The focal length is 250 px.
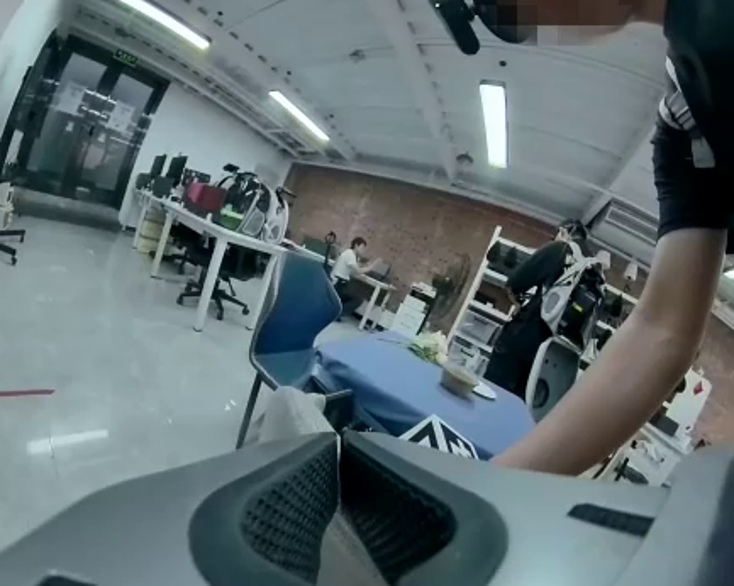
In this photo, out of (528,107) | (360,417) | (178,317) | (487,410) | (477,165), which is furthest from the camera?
(477,165)

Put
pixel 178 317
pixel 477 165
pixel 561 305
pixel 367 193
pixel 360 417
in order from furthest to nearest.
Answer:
pixel 367 193, pixel 477 165, pixel 178 317, pixel 561 305, pixel 360 417

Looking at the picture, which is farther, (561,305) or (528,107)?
(528,107)

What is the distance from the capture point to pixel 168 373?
1.087 metres

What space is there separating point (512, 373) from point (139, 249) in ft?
13.655

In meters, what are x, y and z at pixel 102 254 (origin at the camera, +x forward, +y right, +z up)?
(1.957, -2.850, 0.469)

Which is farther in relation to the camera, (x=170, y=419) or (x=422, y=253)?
(x=422, y=253)

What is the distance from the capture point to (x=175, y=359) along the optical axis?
1215mm

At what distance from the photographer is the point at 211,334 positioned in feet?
5.525

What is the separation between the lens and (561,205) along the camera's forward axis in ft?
11.324

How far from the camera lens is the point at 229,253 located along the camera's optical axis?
6.658ft

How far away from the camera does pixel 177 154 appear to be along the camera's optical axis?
3.522m

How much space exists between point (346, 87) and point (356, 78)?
11.11 inches

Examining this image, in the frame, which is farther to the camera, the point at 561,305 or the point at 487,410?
the point at 561,305

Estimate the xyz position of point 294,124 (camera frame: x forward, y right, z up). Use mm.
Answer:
(4163, -1267, 3130)

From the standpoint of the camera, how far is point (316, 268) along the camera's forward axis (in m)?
1.090

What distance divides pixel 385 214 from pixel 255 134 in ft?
10.377

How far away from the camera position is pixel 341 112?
11.674 feet

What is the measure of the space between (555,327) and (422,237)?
3274 millimetres

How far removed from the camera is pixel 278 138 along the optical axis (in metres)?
4.712

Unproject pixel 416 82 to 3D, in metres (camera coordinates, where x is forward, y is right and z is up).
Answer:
(2.137, 0.522, 2.057)

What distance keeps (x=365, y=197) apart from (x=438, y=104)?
2.371 meters

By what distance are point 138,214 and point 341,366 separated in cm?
495.3
